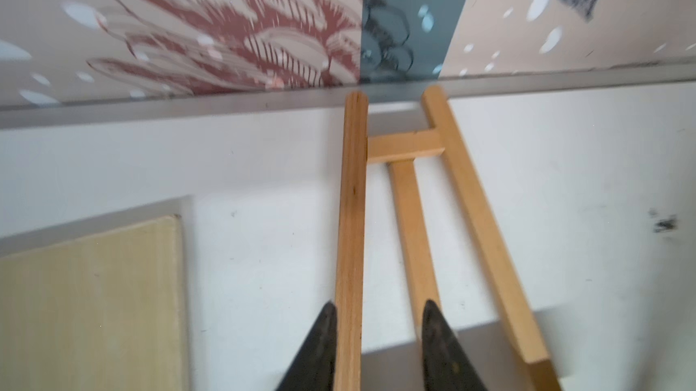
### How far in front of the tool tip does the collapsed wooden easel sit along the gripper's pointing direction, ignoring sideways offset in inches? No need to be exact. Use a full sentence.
The fingertips would draw even with the collapsed wooden easel after a forward move of 5 in.

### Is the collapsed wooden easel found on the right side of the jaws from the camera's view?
yes

